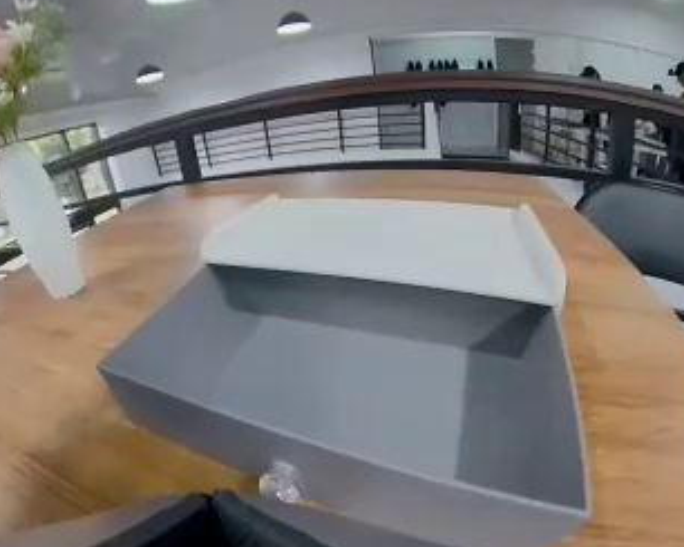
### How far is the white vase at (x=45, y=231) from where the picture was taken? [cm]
31.7

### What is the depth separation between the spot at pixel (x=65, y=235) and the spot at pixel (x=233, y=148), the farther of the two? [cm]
559.8

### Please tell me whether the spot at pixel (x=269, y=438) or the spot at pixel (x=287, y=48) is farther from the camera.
spot at pixel (x=287, y=48)

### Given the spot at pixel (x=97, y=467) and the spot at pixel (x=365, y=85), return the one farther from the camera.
spot at pixel (x=365, y=85)

